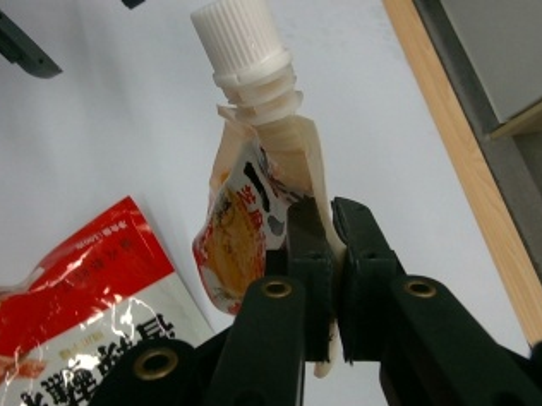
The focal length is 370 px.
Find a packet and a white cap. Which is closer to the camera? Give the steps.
Packet: at (30, 340), depth ≈ 22.5 cm
White cap: at (249, 55), depth ≈ 8.6 cm
Comparison: 8.6 < 22.5
Closer: white cap
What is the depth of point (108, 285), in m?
0.25
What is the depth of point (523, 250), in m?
0.47
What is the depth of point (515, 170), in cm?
146.4
